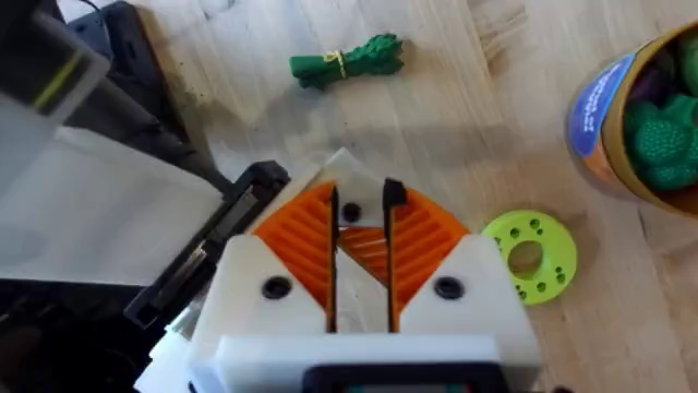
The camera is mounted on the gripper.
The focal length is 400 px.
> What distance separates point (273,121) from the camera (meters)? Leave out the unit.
0.386
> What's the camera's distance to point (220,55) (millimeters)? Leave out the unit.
381
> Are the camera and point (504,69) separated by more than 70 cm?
No
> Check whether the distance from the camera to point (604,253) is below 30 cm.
No
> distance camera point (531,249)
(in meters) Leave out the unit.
0.379
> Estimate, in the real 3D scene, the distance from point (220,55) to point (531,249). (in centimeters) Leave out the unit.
34.9
